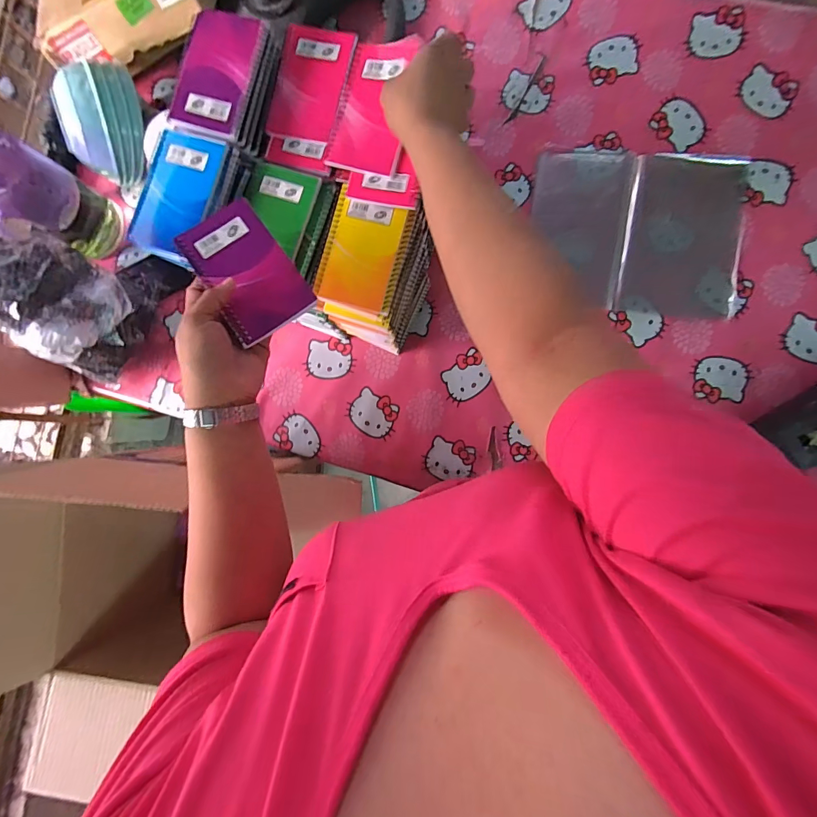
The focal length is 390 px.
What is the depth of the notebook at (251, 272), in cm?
36.9
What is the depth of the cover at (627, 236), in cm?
62.7
